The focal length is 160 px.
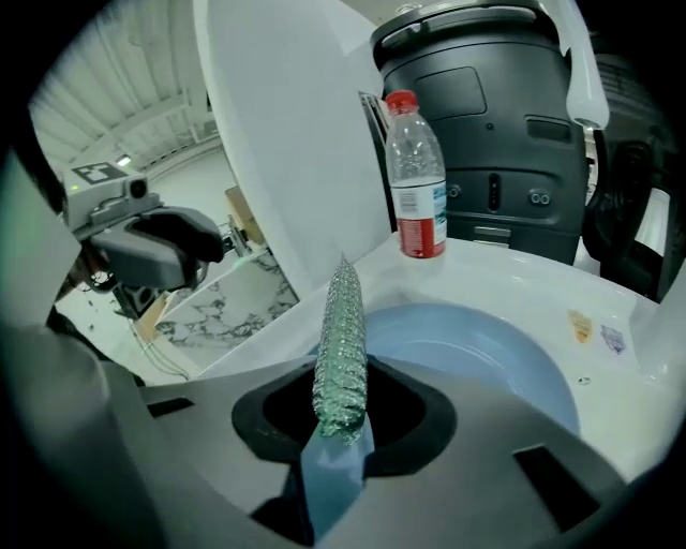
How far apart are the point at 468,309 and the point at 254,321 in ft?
1.99

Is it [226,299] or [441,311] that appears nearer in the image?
[441,311]

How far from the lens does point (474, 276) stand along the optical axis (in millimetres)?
182

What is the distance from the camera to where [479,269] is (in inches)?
7.24

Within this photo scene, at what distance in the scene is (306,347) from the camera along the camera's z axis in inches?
7.13

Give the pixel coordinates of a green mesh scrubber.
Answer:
(341, 321)

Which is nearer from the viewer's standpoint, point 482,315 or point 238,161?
point 482,315

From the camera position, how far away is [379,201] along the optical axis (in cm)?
34.0

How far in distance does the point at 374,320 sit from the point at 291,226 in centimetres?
18.1

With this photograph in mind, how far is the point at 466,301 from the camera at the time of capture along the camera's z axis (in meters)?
0.17

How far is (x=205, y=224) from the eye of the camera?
0.340 ft

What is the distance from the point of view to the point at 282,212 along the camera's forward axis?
221mm

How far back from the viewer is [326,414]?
6.3 centimetres

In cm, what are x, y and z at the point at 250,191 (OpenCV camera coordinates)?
(-18.2, -15.9, 26.3)

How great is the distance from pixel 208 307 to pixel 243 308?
4.54 inches

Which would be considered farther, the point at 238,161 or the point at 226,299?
the point at 226,299

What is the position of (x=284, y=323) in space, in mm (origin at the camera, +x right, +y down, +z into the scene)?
(-84, 67, 210)

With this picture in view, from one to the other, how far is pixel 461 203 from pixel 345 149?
33.3 centimetres
